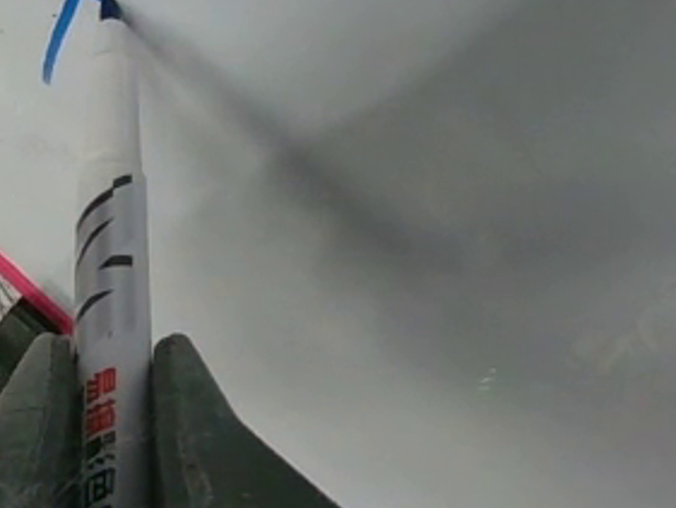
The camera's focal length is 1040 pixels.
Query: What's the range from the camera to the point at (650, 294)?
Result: roughly 5.9 inches
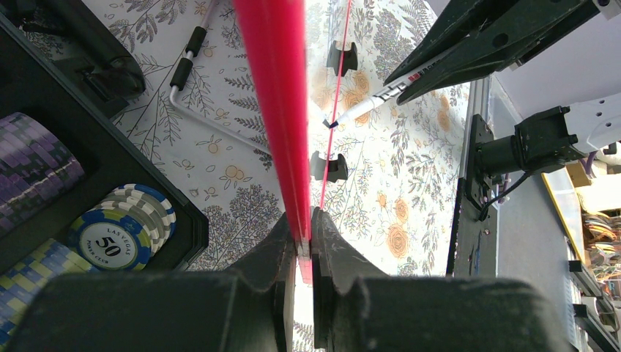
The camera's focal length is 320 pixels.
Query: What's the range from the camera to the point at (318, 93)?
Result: roughly 13.7 inches
